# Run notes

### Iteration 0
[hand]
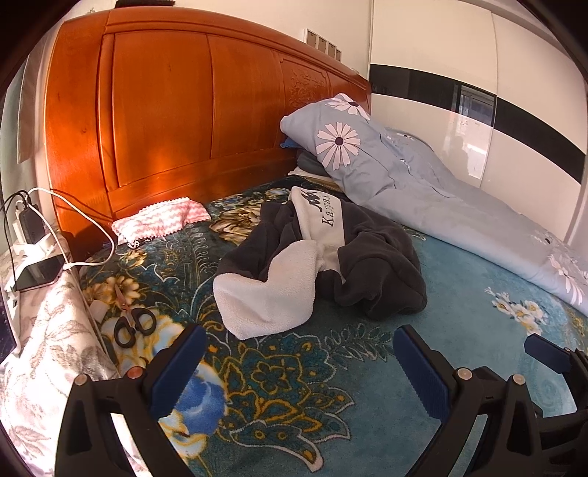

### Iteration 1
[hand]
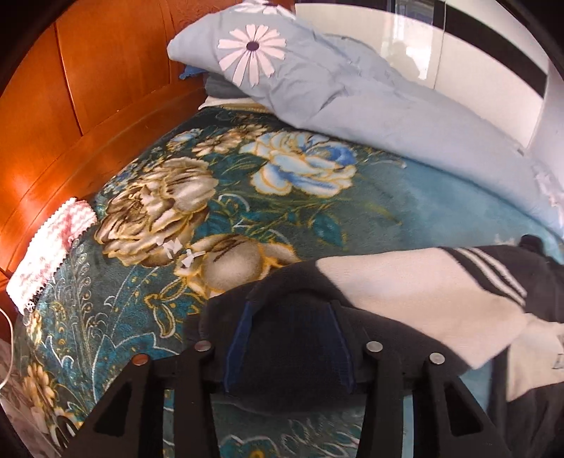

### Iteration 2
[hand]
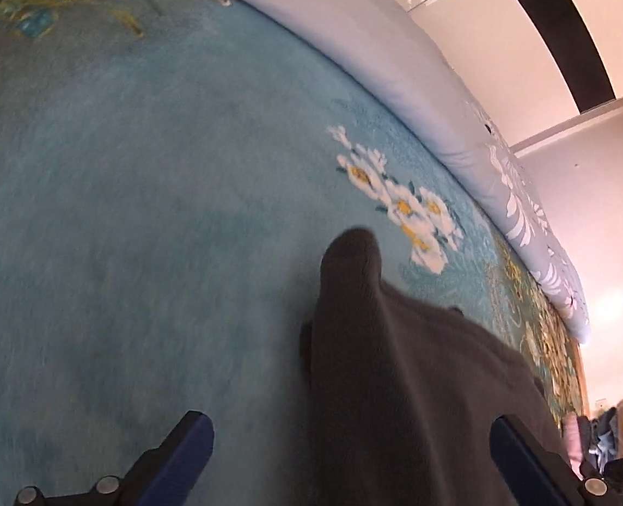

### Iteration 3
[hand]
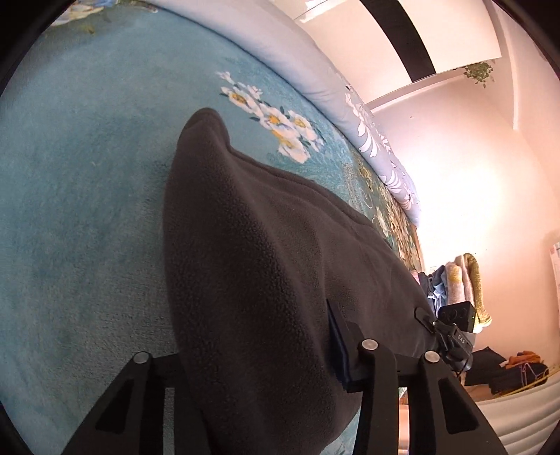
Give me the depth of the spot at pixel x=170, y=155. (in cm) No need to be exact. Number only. 14
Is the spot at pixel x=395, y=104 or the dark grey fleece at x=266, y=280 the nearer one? dark grey fleece at x=266, y=280
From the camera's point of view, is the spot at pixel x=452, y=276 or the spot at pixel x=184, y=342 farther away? spot at pixel x=452, y=276
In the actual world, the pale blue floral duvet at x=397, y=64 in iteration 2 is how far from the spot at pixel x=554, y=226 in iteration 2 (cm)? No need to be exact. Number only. 281
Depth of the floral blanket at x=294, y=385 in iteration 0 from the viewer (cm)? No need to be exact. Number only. 21
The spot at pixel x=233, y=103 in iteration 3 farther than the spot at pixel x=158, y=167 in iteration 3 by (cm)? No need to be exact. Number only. 9
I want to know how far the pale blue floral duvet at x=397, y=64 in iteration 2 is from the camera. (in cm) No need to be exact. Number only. 42
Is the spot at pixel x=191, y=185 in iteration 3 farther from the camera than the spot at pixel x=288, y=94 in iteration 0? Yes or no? No
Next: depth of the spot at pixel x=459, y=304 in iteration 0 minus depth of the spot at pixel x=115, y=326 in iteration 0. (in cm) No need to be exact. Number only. 11
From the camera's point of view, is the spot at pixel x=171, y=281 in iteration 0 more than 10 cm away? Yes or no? Yes
